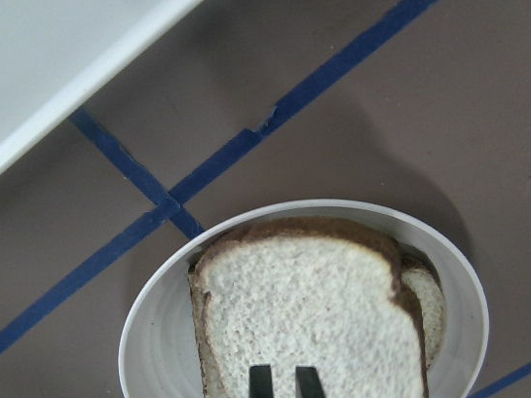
Does reaching the plate at column 160, row 363 mean moving the hand left or right? -> left
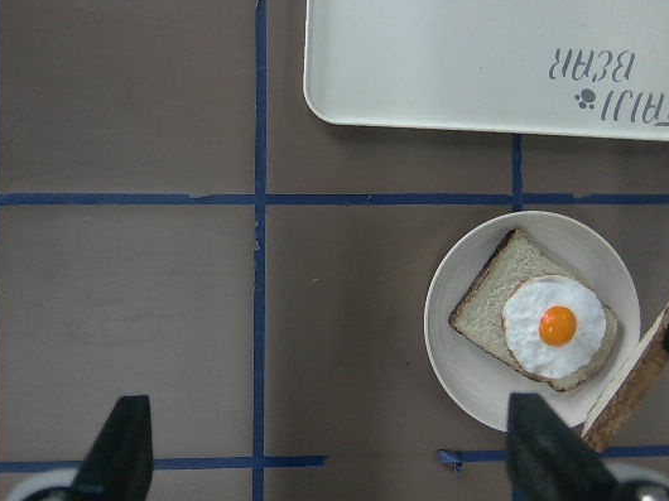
Does reaching the bread at column 518, row 260 mean moving the hand left or right? -> right
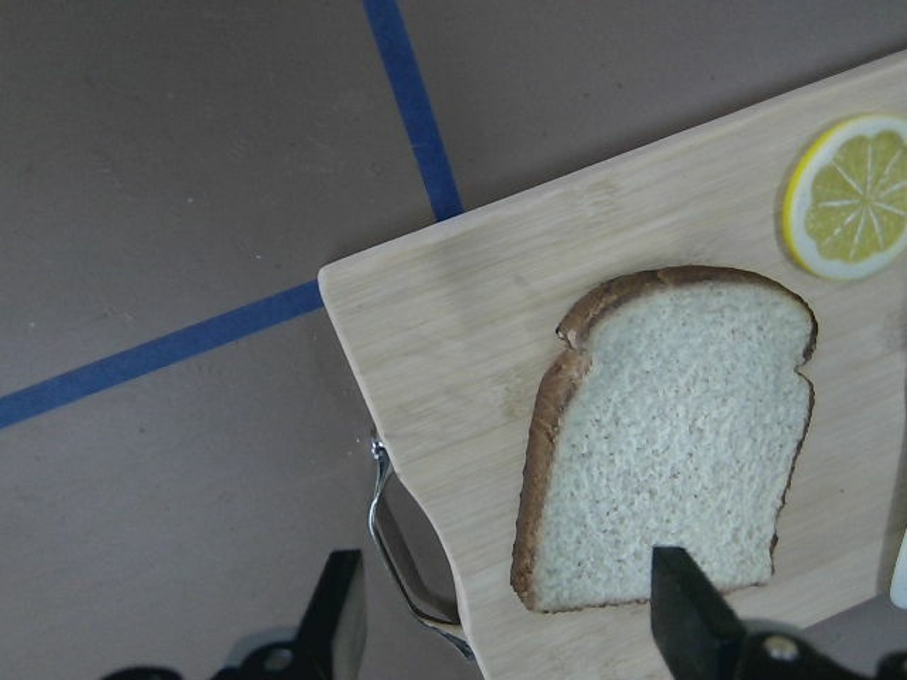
Does reaching the bread at column 675, row 400 mean moving the hand left or right? -> right
